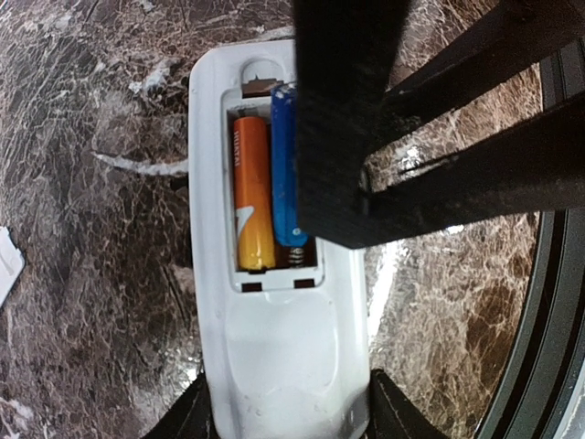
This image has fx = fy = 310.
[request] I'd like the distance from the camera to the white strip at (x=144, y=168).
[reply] 10.3 cm
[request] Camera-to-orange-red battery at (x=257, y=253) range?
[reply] 8.2 cm
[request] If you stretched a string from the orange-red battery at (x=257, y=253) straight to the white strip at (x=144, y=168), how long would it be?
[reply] 5.5 cm
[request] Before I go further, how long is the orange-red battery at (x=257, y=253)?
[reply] 4.2 cm
